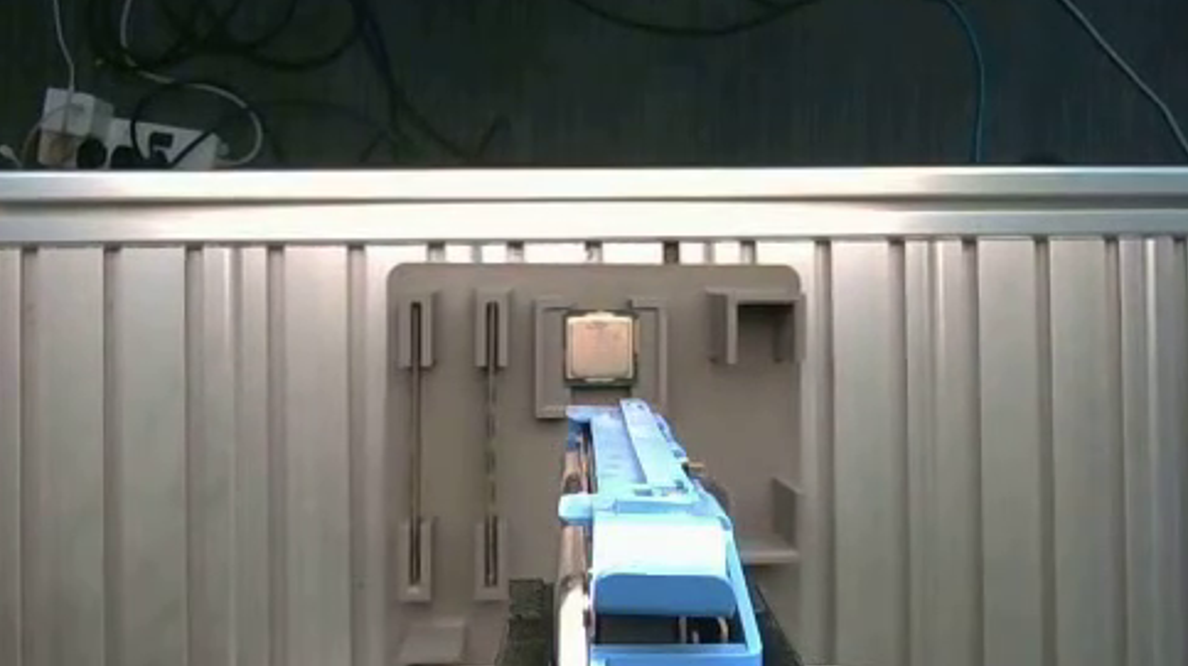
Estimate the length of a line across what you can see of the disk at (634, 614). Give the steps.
Physical size: about 2.6 cm
Edge pixels: (557, 614), (753, 614)
Size in the image = 753 - 557 = 196 px
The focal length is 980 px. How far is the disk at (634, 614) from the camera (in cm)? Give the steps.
Distance from the camera = focal length * physical size / size in the image = 980 * 2.6 / 196 = 13.0 cm
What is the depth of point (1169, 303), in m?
0.52
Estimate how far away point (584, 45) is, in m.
1.30
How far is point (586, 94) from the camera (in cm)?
129.6
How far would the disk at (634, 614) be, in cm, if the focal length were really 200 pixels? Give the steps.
Distance from the camera = focal length * physical size / size in the image = 200 * 2.6 / 196 = 2.7 cm
